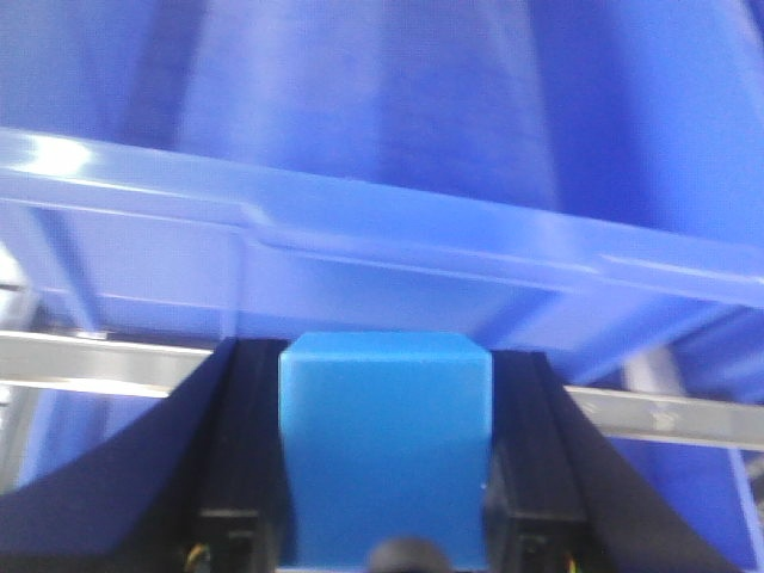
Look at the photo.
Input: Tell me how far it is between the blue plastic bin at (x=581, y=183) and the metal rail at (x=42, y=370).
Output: 35.4 cm
